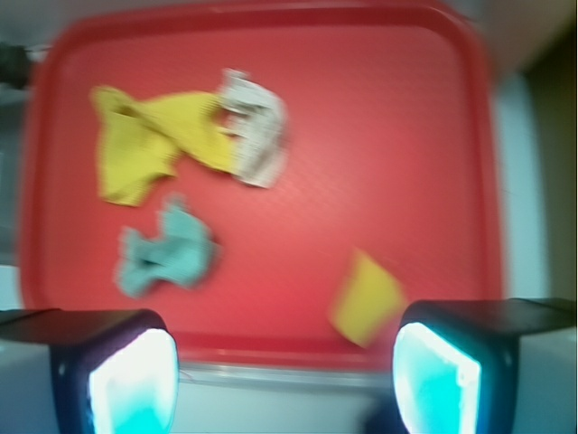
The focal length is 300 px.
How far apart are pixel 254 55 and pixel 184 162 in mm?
115

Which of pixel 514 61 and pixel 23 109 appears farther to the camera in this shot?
pixel 23 109

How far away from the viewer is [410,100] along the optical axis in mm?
246

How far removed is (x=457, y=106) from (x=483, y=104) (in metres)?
0.02

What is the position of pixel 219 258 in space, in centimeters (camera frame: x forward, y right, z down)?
(25.4, -4.7, 3.1)

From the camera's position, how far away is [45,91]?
28.0cm

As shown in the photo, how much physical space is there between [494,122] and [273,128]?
7.02 inches

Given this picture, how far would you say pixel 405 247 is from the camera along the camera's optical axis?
0.24 meters

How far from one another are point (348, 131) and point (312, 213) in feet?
0.25

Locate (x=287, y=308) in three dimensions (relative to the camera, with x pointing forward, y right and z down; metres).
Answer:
(0.245, 0.011, 0.072)

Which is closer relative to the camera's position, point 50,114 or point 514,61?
point 514,61

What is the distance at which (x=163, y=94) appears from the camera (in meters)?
0.27

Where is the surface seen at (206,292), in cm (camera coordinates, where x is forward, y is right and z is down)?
(25.3, -5.8, 6.1)

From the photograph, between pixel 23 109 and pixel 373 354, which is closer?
pixel 373 354

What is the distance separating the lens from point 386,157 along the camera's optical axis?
244mm

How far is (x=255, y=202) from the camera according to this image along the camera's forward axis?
0.831ft

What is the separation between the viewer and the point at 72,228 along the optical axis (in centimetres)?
27.1

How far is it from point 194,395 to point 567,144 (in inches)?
14.64

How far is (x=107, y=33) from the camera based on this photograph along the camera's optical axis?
0.915 ft

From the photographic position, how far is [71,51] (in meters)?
0.28

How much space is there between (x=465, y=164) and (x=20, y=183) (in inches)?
16.50
